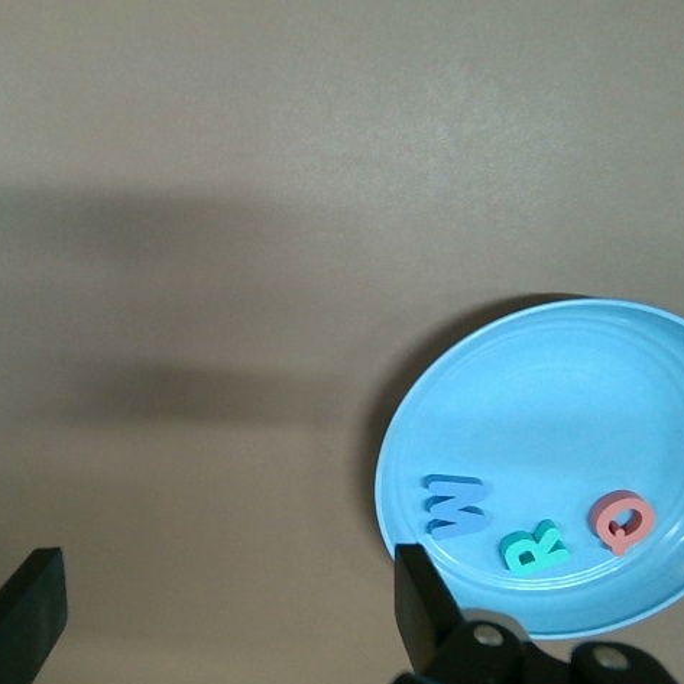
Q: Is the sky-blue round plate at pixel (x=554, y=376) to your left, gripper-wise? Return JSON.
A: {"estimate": false}
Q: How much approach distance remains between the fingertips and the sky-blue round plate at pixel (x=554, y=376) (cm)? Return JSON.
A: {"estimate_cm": 13.2}
